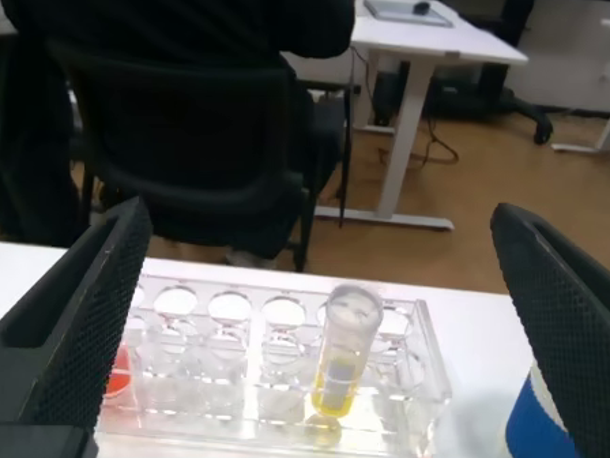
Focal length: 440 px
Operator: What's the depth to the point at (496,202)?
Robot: Approx. 206.5 cm
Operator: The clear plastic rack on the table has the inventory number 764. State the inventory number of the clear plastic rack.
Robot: The rack's inventory number is 764.
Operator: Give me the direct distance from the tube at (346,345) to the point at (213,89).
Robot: Approx. 58.4 cm
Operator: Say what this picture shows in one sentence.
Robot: A gripper is held over a white table with a clear rack holding a capped tube of yellow liquid, with someone sitting on a black chair behind it.
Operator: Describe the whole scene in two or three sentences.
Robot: Two dark textured gripper fingers frame a clear plastic rack on a white table, with a yellow-filled tube in it and something red at its left end. A blue and white object is partly visible on the right. Behind the table, a person in dark clothes sits on a black chair near another white desk on a brown floor.
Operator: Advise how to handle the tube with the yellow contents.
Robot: Grip gently, keep upright, lift straight up.
